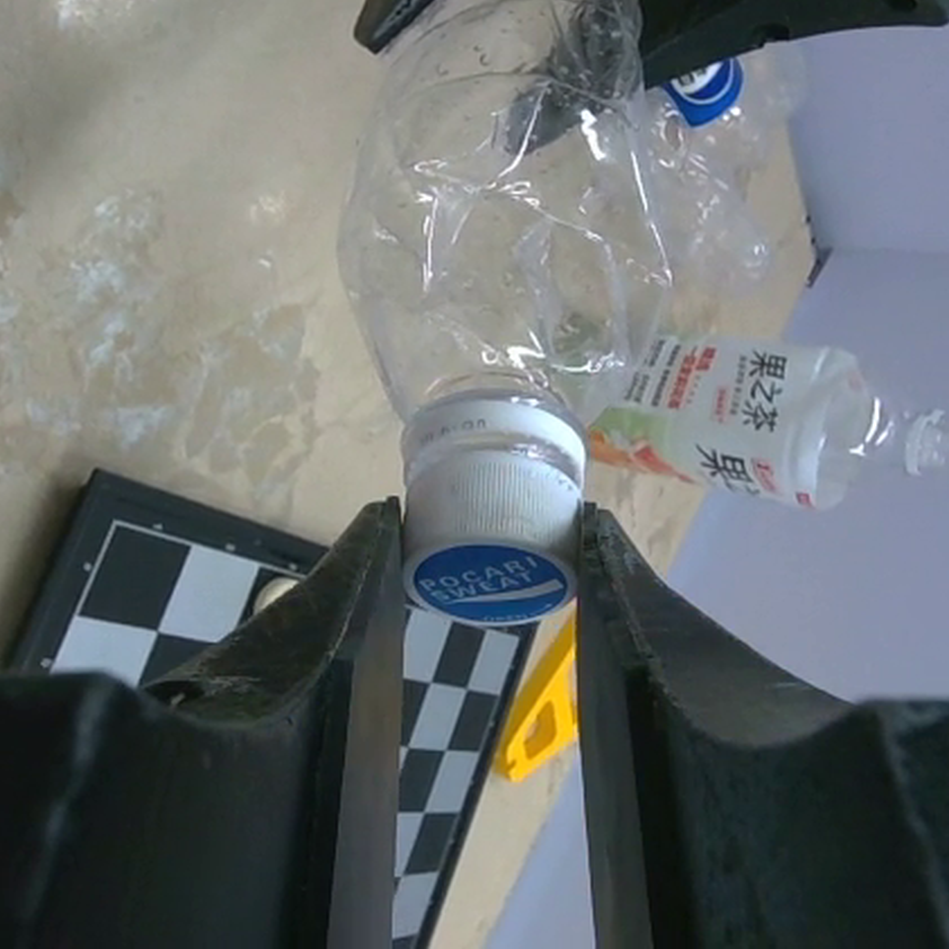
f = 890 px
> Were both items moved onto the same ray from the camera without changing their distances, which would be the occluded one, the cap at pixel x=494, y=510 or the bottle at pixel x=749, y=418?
the bottle
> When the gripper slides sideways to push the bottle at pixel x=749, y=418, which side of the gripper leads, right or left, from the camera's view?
right
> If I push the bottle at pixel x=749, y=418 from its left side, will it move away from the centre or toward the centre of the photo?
away from the centre
